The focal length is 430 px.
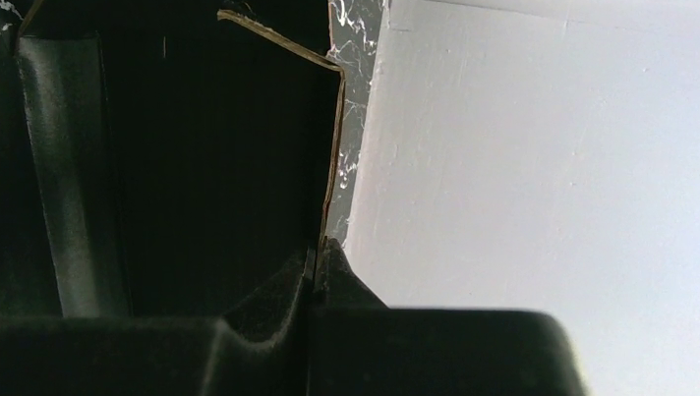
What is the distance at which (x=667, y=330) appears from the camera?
22.43 inches

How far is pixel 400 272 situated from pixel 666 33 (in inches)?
17.96

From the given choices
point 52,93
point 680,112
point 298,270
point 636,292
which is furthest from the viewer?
point 636,292

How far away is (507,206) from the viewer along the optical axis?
593 millimetres

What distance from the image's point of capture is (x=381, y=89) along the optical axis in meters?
0.606

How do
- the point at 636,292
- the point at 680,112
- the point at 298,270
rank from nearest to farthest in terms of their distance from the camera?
the point at 298,270 < the point at 680,112 < the point at 636,292

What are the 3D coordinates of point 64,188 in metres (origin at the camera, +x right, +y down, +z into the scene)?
(-0.096, -0.003, 0.140)

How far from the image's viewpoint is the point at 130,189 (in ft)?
0.508

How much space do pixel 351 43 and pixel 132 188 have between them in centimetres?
34.7

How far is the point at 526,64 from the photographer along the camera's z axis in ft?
1.850

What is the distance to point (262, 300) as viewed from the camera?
0.088 m

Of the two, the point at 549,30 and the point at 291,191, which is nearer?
the point at 291,191

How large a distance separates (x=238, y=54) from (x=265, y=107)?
0.018 metres

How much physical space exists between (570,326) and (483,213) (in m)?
0.198

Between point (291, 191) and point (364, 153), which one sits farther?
point (364, 153)

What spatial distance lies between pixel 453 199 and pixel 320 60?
51.1 cm

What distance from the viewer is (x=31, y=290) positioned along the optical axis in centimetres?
13.7

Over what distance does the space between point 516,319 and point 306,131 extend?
4.31 inches

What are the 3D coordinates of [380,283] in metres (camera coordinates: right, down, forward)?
(0.048, 0.133, 0.667)

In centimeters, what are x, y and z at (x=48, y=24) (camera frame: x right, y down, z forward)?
(-9.0, -5.2, 12.4)

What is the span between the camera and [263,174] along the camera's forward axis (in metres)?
0.145

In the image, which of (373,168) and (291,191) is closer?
(291,191)

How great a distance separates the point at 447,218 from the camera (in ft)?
2.012
